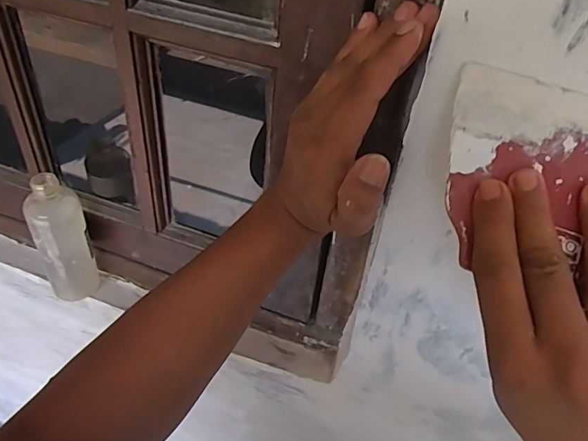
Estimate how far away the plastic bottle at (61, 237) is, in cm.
48.3
